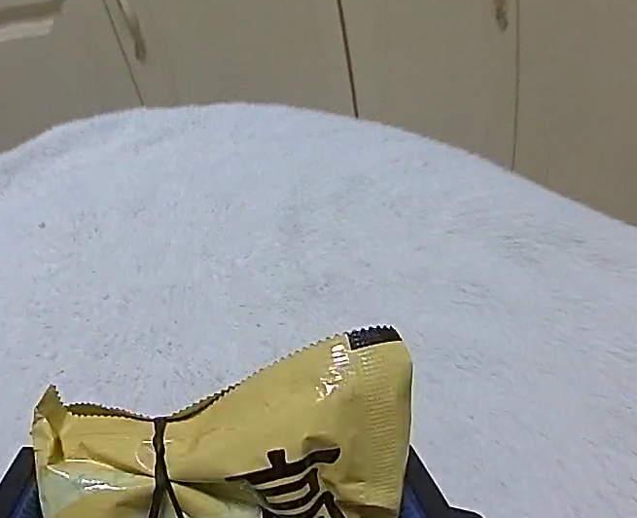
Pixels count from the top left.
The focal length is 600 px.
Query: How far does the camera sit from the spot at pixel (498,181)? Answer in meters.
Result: 0.265 m
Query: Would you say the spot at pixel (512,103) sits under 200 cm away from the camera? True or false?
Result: true
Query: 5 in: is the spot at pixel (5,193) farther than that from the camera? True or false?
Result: true
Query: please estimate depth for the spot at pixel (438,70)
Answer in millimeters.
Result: 972 mm
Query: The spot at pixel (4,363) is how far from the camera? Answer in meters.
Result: 0.224 m
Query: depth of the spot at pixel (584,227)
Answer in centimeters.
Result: 23.5 cm
